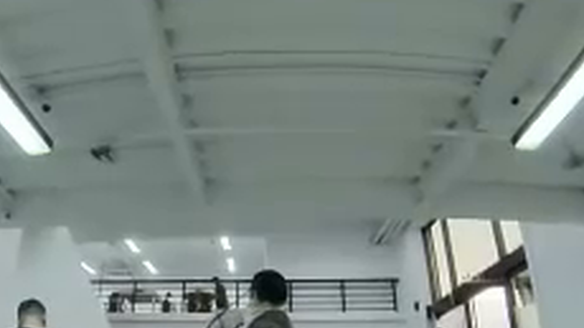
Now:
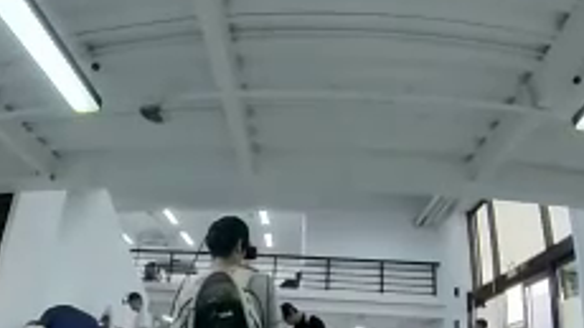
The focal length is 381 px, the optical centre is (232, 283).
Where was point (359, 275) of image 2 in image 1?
[321, 296]
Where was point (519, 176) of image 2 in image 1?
[466, 194]
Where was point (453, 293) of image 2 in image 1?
[413, 307]
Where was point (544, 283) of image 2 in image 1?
[500, 293]
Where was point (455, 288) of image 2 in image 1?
[415, 302]
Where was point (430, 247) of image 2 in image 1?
[388, 264]
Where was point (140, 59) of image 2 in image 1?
[89, 100]
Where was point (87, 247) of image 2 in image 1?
[47, 282]
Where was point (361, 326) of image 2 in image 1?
out of view
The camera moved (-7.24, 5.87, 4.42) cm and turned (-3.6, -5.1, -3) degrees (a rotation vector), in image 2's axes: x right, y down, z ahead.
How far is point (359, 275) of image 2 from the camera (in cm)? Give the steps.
Same point in image 1: (321, 296)
Lens distortion: small
Without the rotation = (321, 296) rotated by (3.6, 5.1, 3) degrees = (357, 278)
Disparity in y = 278 - 275 = 3 px, too small to triangulate
Estimated depth ≈ 489.2 cm
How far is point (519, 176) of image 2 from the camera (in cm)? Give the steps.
Same point in image 1: (466, 194)
Lens distortion: too large to triangulate
Estimated depth ≈ 279.6 cm
